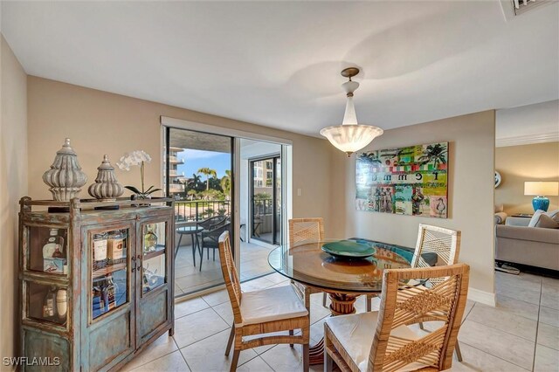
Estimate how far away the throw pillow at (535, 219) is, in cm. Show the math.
Opposite edges: (541, 210), (529, 227)
True span ≈ 34.5 cm
Span in the image = sqrt((541 - 529)^2 + (227 - 210)^2) = 21 px
Focal length ≈ 230 px
Distance = focal length * true span / span in the image = 230 * 34.5 / 21 = 377.9 cm
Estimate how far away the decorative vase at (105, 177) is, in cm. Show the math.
Opposite edges: (105, 154), (105, 200)
True span ≈ 33.4 cm
Span in the image = 200 - 154 = 46 px
Distance = focal length * true span / span in the image = 230 * 33.4 / 46 = 167.0 cm
